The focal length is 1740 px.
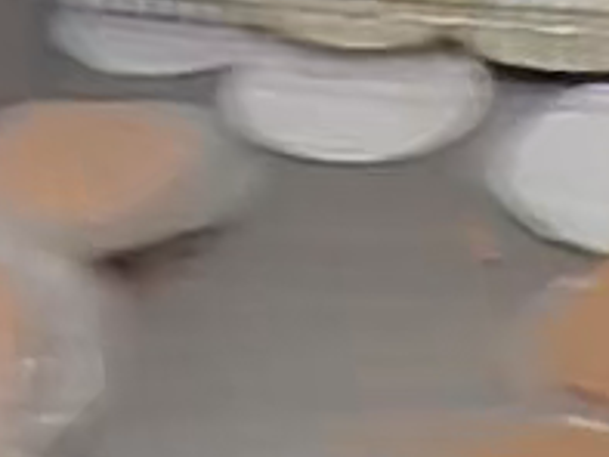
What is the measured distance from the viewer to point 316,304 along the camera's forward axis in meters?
0.73

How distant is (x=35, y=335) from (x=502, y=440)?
17.5 cm

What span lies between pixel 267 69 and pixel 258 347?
215mm

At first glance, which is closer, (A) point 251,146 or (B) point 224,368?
(B) point 224,368

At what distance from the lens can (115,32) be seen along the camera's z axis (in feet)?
3.01

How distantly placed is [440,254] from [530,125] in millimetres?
102

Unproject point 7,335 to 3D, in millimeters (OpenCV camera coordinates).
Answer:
(-108, 39, 653)

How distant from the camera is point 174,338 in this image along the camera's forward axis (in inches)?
28.13

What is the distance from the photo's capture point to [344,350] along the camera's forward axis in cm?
70.6

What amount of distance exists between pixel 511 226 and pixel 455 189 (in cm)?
3.4

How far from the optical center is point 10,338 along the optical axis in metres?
0.65

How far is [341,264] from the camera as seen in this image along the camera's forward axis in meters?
0.75

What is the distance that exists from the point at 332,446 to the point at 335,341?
5.8 cm

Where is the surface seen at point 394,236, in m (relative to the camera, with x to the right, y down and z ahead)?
(0.039, 0.003, 0.756)

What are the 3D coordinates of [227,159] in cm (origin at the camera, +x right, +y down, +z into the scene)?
(-3.5, -3.2, 80.7)

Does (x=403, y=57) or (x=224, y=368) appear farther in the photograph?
(x=403, y=57)

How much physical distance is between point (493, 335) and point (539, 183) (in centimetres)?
9.0

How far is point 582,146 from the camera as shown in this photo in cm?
79.3

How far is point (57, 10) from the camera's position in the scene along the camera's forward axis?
0.91m

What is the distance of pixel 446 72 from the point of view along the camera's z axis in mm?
863

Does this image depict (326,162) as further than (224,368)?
Yes
